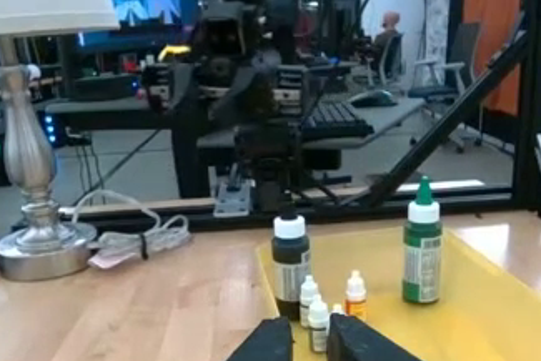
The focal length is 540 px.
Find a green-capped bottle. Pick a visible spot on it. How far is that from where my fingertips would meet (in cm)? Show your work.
Where the fingertips would meet: at (302, 329), depth ≈ 11.0 cm
Green-capped bottle: at (423, 210), depth ≈ 47.6 cm
Forward = object depth − fingertip depth = 47.6 − 11.0 = 36.6 cm
Right of the fingertips ≈ 14.1 cm
Down from the fingertips ≈ -4.1 cm
Straight-line distance = √(forward² + right² + down²) = √(36.6² + 14.1² + (-4.1)²) = 39.4 cm
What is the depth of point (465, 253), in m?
0.487
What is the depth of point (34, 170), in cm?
63.5
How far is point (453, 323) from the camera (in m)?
0.480
